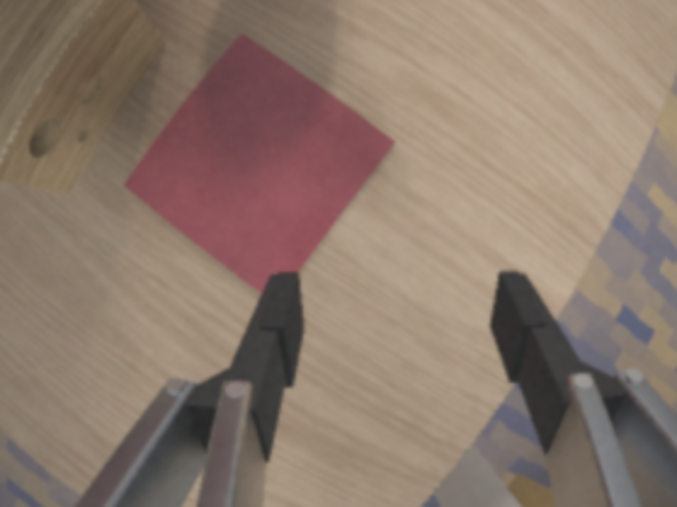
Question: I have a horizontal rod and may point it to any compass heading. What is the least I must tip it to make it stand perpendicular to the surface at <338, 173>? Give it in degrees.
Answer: approx. 90 degrees

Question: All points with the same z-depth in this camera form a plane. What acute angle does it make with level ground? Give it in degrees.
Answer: approx. 3 degrees

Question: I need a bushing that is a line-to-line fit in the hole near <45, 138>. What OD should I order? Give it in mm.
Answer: approx. 19 mm

